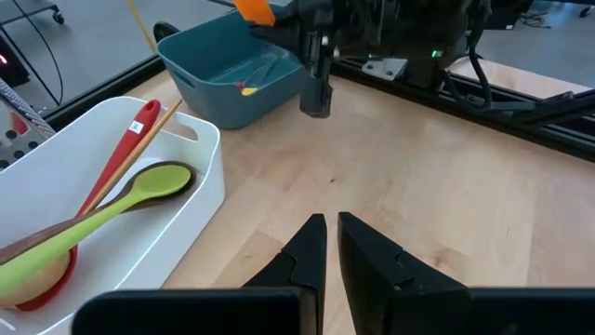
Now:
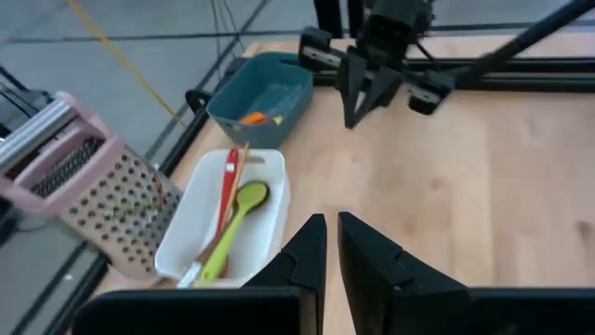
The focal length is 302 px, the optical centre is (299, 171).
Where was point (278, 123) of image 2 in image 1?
[245, 93]
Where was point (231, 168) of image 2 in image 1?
[136, 129]
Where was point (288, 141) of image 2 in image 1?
[255, 128]
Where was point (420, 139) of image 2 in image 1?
[435, 180]
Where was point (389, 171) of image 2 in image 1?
[376, 212]
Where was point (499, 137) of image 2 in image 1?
[551, 215]
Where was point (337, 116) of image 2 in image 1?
[331, 115]
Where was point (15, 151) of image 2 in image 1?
out of view
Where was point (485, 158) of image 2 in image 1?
[525, 240]
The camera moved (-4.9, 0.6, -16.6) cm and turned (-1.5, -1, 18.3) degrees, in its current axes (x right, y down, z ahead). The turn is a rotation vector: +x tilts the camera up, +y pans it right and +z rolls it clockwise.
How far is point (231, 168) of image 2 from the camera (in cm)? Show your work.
Same point in image 1: (136, 129)
Lens distortion: small
Without the rotation = (136, 129) rotated by (1.5, 1, -18.3) degrees = (136, 174)
Disparity in x = 136 − 231 = -95 px
Pixels from centre = 136 − 299 = -163 px
Depth = (focal length × move right − pixels from centre × move ahead) / disparity = (302 × (-4.9) − (-163) × (-16.6)) / (-95) = (-1479.8 − 2705.8) / (-95) = -4185.6 / (-95) = 44.1 cm
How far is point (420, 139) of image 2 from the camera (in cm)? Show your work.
Same point in image 1: (435, 180)
Lens distortion: small
Without the rotation = (435, 180) rotated by (1.5, 1, -18.3) degrees = (436, 128)
Disparity in x = 436 − 420 = 16 px
Pixels from centre = 436 − 299 = 137 px
Depth = (focal length × move right − pixels from centre × move ahead) / disparity = (302 × (-4.9) − 137 × (-16.6)) / 16 = (-1479.8 − (-2274.2)) / 16 = 794.4 / 16 = 49.6 cm
